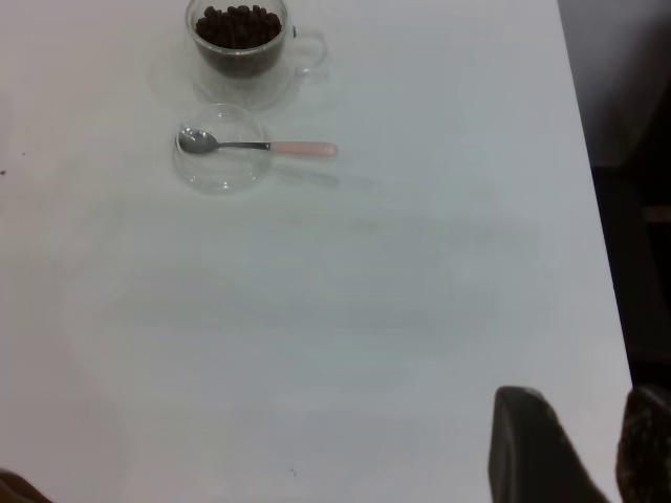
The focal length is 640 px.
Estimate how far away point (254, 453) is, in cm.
44.0
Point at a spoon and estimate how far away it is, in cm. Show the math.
Position in the image: (196, 141)
Endpoints: (178, 139), (333, 156)
Size in the image = √((333 − 178)² + (156 − 139)²) = 156 px
Actual size ≈ 13.5 cm
Depth = focal length × actual size / size in the image = 640 × 13.5 / 156 = 55.4 cm
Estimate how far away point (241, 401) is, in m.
0.456
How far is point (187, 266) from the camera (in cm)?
50.2
